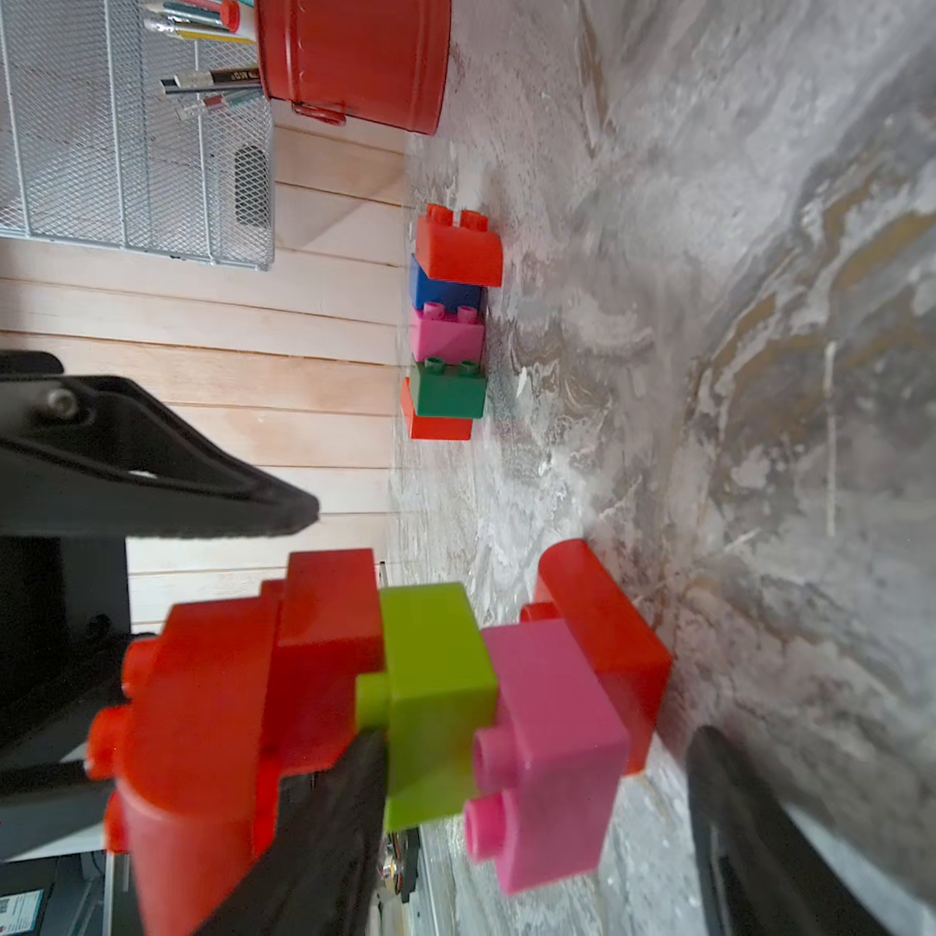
Estimate the left/right move needed to align the gripper with the rounded red brick located at column 189, row 729. (Unit: inches) Roughly is fine. Answer: Left by 2 inches
Say whether the pink brick located at column 551, row 745 is less than 0.93 inches from the pincer tips. Reply YES or NO. Answer: YES
right shift needed to reach the lime brick located at column 439, row 689? Reply YES or NO. Answer: NO
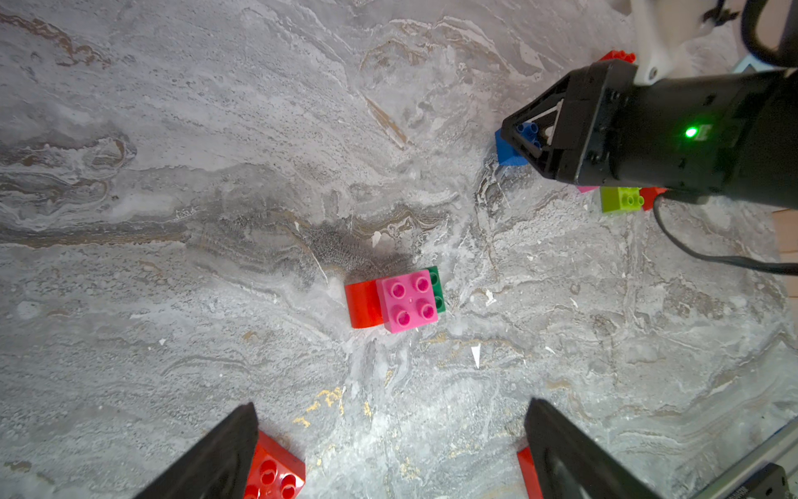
Say whether the pink brick located at column 408, row 300 is less than 2.1 inches from the pincer tips. Reply YES or NO. Answer: NO
right shift needed to reach the red brick located at column 362, row 304? Reply YES or NO. Answer: NO
